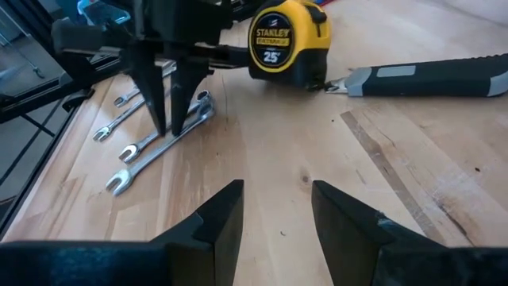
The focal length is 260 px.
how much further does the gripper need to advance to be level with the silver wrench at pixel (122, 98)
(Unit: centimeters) 31 cm
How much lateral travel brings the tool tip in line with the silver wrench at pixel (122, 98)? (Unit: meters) 0.22 m left
